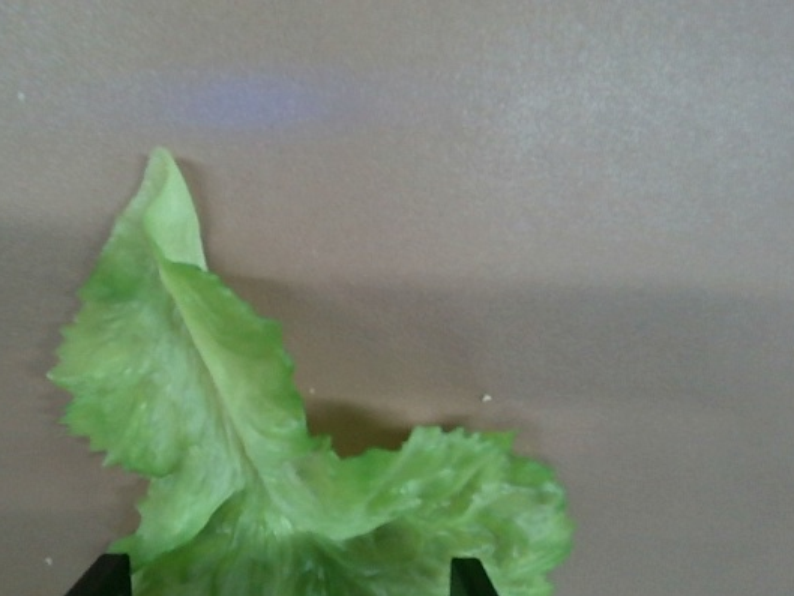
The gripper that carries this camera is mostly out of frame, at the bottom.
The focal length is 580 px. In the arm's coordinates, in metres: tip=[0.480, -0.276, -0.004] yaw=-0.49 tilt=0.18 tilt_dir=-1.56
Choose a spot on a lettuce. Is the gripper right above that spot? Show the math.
Lettuce: at (291, 562)
Spot straight below the gripper: (295, 574)
Gap right in the image ~ -0.001 m
Gap up in the image ~ 0.013 m
Image right, in the arm's axes = (cos(yaw), sin(yaw)) = (cos(-0.49), sin(-0.49)) = (0.882, -0.471)
Image up, in the arm's axes = (-sin(yaw), cos(yaw)) = (0.471, 0.882)
Move = gap right * image right + gap up * image up = -0.001 * (0.882, -0.471) + 0.013 * (0.471, 0.882) = (0.005, 0.012) m
New position = tip + move = (0.480, -0.276) + (0.005, 0.012) = (0.485, -0.264) m
Length of the move = sqrt(0.005**2 + 0.012**2) = 0.013 m
Lined up (within 0.02 m)? 0.013 < 0.02, so yes
